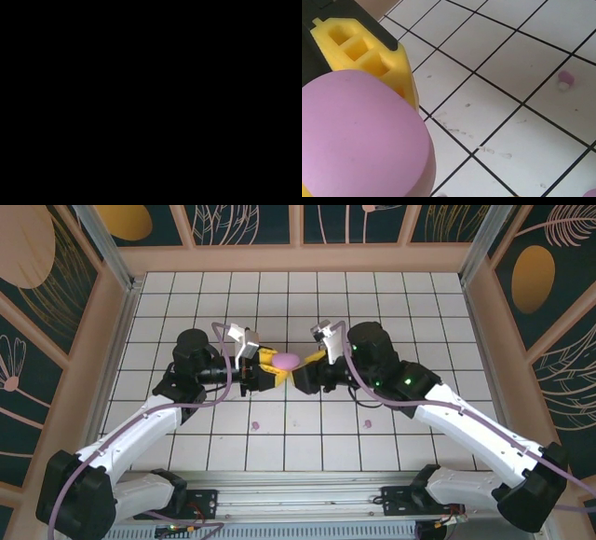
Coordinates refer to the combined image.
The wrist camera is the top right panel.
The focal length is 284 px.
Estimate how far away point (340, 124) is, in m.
0.09
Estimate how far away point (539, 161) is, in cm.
34.4
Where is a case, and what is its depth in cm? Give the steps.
Position in the image: (355, 149)
Edge pixels: (313, 196), (407, 102)
Apparent size = √((407 − 313)² + (196 − 102)²) = 133 px
Actual size ≈ 3.9 cm
Distance from the camera = focal length × actual size ÷ apparent size = 284 × 3.9 ÷ 133 = 8.3 cm
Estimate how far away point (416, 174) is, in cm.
7.7
